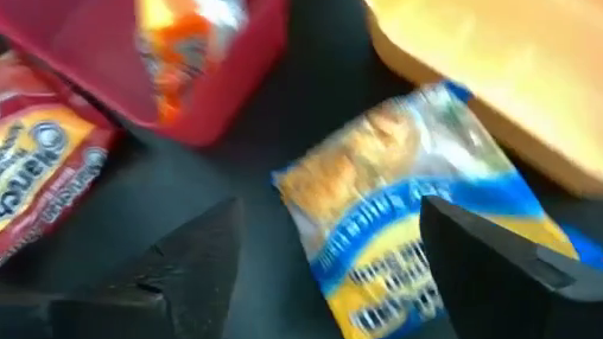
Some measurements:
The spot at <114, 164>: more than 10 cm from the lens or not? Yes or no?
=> yes
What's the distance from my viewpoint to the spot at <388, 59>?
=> It's 25.5 cm away.
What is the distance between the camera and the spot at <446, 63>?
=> Around 26.1 cm.
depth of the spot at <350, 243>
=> Roughly 21.0 cm from the viewpoint.
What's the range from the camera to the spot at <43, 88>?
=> It's about 27.0 cm away.
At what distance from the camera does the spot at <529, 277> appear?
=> Estimated at 6.5 cm.
